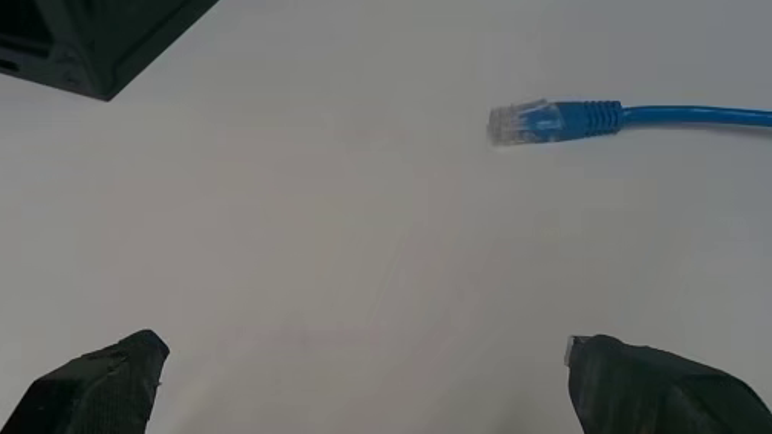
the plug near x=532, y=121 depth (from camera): 0.200 m
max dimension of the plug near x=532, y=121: 0.043 m
